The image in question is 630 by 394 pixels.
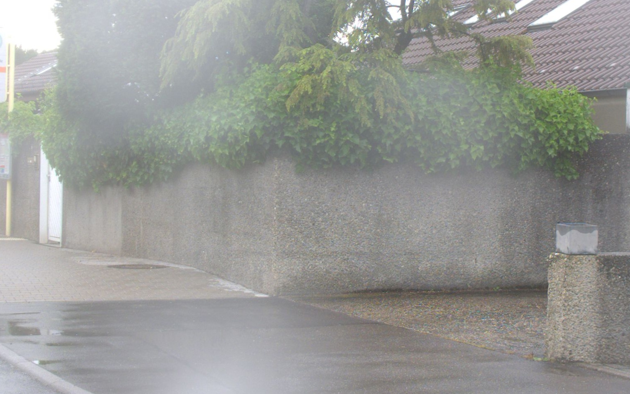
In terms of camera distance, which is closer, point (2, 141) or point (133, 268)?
point (133, 268)

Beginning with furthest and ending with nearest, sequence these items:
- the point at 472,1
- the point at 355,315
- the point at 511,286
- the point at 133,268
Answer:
the point at 133,268 > the point at 511,286 > the point at 472,1 > the point at 355,315

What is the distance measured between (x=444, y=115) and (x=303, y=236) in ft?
6.53

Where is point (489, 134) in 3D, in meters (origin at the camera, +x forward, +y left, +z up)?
(15.41, -1.89, 0.67)

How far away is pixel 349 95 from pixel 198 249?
3587mm

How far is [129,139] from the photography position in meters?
19.3

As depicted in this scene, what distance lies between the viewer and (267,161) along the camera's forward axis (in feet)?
50.7

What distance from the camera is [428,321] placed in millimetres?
13321

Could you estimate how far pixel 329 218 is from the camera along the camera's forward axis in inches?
603

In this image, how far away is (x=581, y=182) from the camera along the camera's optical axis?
16.3m

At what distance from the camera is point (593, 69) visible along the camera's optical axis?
69.8ft

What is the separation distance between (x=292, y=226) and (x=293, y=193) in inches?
13.7

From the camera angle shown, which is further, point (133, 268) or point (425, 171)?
point (133, 268)

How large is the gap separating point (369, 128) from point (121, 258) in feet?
17.8

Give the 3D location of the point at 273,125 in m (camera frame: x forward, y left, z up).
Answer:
(14.92, 0.44, 0.75)

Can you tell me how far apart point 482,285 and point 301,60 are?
128 inches

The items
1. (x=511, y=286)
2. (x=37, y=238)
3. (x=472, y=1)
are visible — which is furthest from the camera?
(x=37, y=238)

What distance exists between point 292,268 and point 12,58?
11060 mm

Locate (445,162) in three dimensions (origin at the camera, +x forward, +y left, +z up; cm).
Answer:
(1539, -141, 37)

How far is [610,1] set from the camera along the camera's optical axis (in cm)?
2525

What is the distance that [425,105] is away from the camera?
1513cm

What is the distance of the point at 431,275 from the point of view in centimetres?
1576

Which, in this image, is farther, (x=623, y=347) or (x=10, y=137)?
(x=10, y=137)
